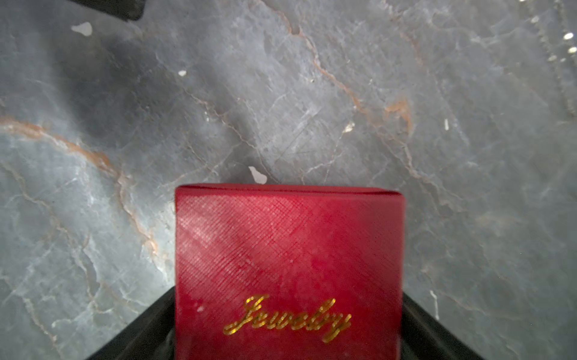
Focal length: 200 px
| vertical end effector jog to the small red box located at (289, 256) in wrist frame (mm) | 33 up |
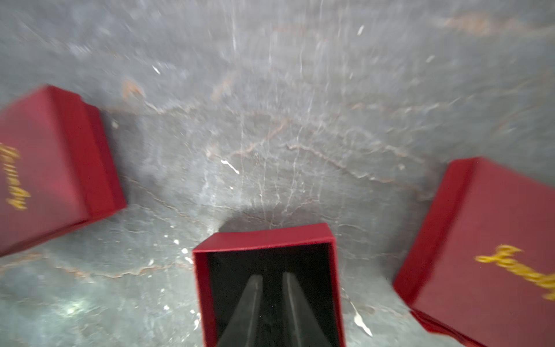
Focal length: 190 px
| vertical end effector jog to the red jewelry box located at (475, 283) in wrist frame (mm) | 6 down |
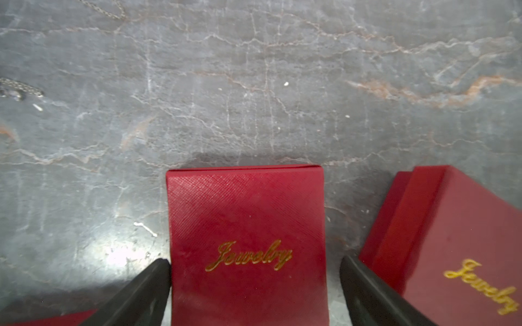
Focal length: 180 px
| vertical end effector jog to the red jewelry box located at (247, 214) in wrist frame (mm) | 26 up |
